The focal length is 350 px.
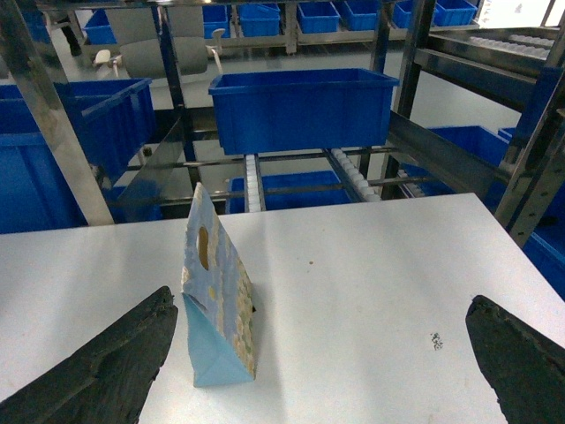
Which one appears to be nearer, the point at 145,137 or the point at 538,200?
the point at 538,200

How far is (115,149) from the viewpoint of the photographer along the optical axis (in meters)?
0.787

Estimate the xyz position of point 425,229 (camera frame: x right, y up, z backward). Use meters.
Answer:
(0.190, -0.012, -0.501)

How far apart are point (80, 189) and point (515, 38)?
4.254ft

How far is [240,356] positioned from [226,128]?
686mm

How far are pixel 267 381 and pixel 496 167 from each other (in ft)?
1.836

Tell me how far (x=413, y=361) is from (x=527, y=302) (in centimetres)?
16.3

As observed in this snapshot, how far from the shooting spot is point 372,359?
13.67 inches

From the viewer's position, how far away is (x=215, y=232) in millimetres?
323

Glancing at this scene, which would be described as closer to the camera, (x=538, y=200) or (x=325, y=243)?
(x=325, y=243)

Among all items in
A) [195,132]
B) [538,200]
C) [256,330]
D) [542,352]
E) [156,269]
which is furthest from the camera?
[195,132]

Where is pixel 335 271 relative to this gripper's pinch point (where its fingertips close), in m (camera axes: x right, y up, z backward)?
(0.046, -0.040, -0.339)

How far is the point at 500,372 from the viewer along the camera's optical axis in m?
0.087

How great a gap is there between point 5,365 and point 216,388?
0.225 m

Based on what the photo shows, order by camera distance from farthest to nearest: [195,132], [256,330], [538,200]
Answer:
1. [195,132]
2. [538,200]
3. [256,330]

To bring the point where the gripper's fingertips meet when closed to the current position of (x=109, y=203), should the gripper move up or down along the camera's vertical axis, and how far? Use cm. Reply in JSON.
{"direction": "up", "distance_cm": 4.7}

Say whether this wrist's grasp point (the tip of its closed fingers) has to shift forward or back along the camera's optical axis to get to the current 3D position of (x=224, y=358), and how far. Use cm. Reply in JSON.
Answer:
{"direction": "forward", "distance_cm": 19.5}

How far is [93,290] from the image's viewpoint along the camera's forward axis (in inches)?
17.03

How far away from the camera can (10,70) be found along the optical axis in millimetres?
363

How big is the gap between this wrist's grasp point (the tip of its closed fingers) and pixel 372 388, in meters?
0.267

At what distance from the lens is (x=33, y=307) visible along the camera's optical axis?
416 mm

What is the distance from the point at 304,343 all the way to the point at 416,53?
95.3cm

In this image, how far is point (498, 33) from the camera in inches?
45.74

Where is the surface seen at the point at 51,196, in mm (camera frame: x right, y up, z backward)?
(-373, 38, -545)

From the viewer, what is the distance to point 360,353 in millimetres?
352

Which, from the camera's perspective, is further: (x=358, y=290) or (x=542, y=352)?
(x=358, y=290)

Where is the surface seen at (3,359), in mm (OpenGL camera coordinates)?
(-298, -144, -364)
